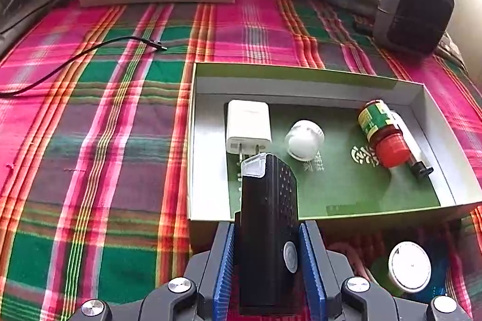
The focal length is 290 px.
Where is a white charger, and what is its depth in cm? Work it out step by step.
Position in the image: (247, 121)
Edge pixels: (226, 127), (270, 127)
Size in pixels = 270 - 226 = 44 px
Real size ~ 3.3 cm
Distance from the camera = focal length * real size / size in pixels = 290 * 3.3 / 44 = 21.8 cm
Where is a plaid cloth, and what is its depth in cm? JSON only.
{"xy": [54, 201], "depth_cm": 16.8}
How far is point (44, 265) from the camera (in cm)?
13.9
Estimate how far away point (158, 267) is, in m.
0.159
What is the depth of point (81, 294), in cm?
13.6
